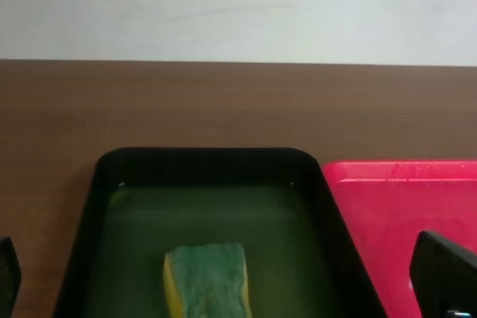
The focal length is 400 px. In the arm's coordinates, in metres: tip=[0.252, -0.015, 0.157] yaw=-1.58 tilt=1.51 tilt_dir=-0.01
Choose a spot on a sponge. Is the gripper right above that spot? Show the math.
Sponge: at (211, 286)
Going straight down, the gripper lands: below the image
Gap right in the image: about 0.004 m
Gap up in the image: about 0.098 m
Image right, in the arm's axes = (cos(yaw), sin(yaw)) = (cos(-1.58), sin(-1.58)) = (-0.009, -1.000)
Image up, in the arm's axes = (-sin(yaw), cos(yaw)) = (1.000, -0.009)
Move = gap right * image right + gap up * image up = 0.004 * (-0.009, -1.000) + 0.098 * (1.000, -0.009) = (0.098, -0.005) m
New position = tip + move = (0.252, -0.015) + (0.098, -0.005) = (0.350, -0.020) m
Distance to move = sqrt(0.098^2 + (-0.005)^2) = 0.098 m
Lined up (within 0.02 m)? 0.098 >= 0.02, so no
